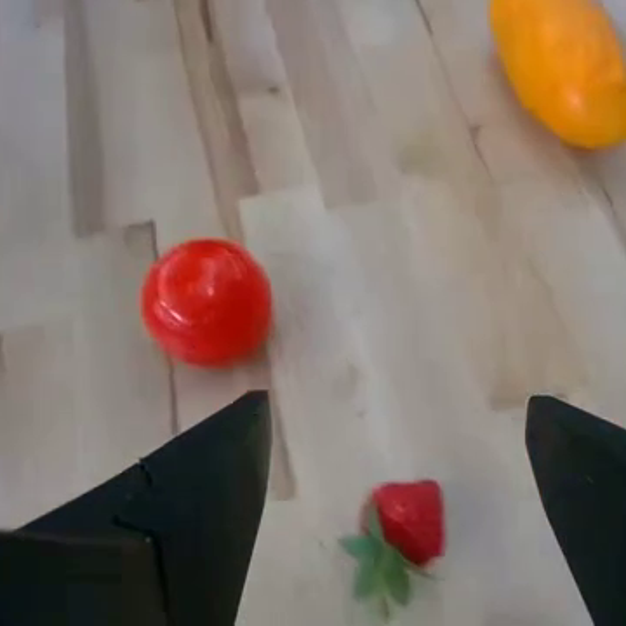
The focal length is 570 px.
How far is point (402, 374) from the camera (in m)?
0.249
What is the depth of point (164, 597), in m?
0.060
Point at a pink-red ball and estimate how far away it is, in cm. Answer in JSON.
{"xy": [207, 299], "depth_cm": 22.4}
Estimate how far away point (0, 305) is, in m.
0.273
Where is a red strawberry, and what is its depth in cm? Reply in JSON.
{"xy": [406, 520], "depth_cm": 19.6}
